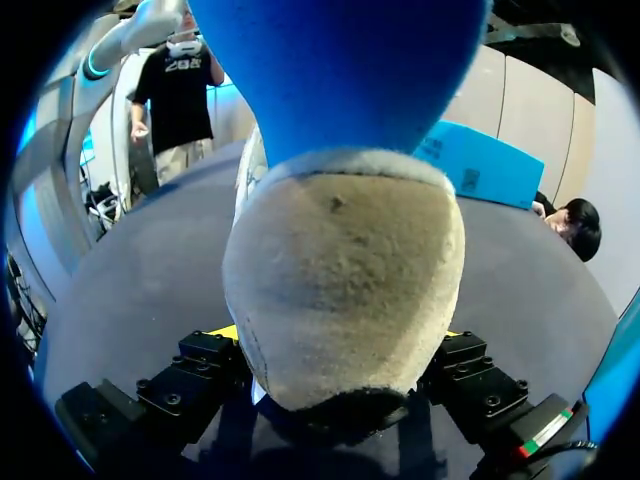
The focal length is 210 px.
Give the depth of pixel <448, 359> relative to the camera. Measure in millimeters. Roughly 62 mm.
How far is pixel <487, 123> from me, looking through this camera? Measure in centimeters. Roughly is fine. Roughly 126 cm.
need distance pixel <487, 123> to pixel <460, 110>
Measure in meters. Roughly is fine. Roughly 0.28 m.
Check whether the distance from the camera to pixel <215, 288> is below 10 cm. Nope.
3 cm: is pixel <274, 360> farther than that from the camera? Yep.
